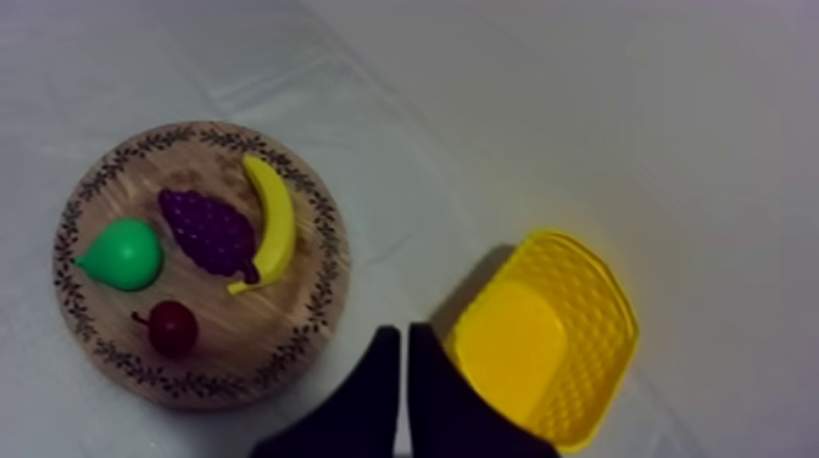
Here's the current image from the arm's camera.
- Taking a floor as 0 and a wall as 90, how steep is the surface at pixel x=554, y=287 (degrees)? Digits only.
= 77
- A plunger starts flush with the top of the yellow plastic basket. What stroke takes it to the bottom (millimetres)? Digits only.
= 97
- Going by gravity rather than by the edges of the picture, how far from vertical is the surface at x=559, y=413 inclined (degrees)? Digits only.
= 11
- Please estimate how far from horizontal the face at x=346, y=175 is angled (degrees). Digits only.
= 0
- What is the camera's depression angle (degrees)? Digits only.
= 56
